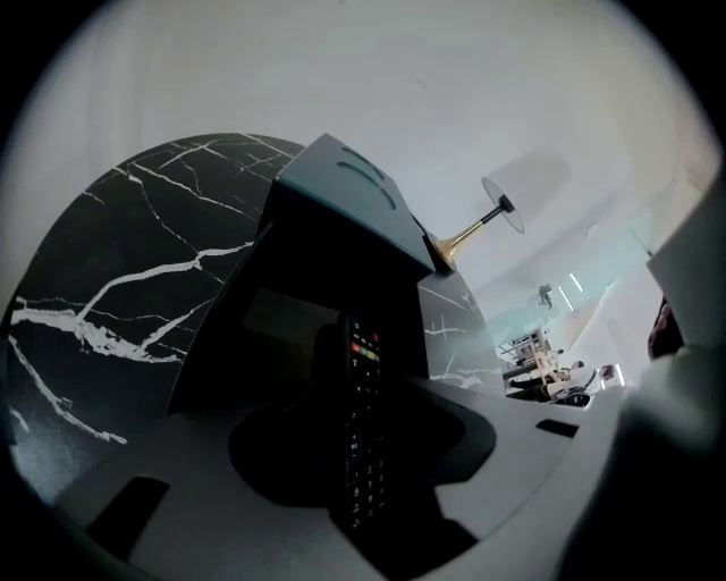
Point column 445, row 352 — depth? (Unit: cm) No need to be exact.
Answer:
22 centimeters.
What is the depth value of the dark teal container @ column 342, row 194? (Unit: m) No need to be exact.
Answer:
0.12 meters.
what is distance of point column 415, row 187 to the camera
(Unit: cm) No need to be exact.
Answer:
47 centimeters.
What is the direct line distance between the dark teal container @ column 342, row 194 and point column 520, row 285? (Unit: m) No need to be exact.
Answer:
1.20 meters.
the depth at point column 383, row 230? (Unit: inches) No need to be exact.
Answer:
5 inches.
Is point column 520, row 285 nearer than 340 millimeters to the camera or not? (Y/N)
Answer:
N.
